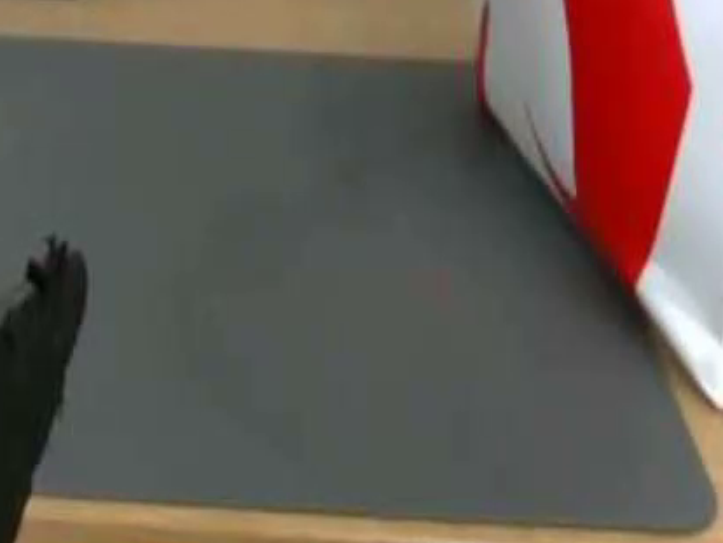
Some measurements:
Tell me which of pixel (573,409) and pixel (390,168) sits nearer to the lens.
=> Pixel (573,409)
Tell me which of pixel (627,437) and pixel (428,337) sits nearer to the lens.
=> Pixel (627,437)
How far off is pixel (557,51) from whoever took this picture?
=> 33.2 cm
